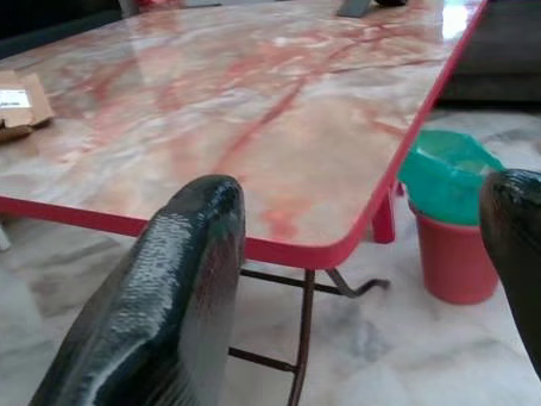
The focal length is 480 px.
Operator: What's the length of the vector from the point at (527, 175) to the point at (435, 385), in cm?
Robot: They're about 97.8cm apart.
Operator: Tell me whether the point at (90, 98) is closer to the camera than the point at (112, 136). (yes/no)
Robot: no
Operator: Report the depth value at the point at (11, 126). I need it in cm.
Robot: 51.1cm from the camera.
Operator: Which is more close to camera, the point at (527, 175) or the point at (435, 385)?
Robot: The point at (527, 175) sits closer.
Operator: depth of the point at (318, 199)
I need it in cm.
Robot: Estimated at 31.1cm.
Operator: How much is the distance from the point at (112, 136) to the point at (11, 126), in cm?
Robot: Roughly 12.0cm in a straight line.
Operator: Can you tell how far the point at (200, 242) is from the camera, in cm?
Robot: The camera is 6.8cm from the point at (200, 242).
